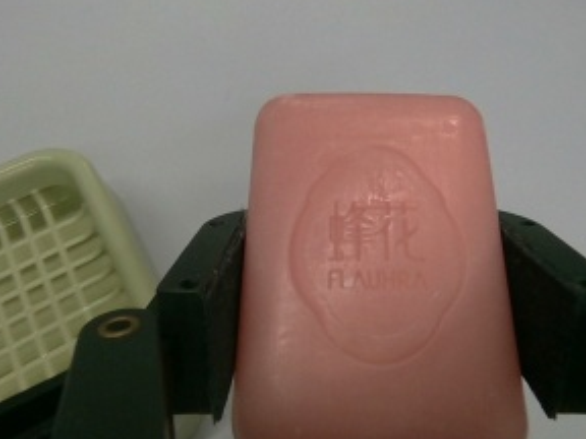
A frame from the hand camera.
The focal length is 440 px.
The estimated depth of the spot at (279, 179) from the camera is 3.1 inches.
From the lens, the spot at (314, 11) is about 10.6 inches away.
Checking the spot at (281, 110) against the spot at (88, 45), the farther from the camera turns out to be the spot at (88, 45).
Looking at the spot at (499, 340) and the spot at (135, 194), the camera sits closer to the spot at (499, 340).
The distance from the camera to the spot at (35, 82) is 9.5 inches.
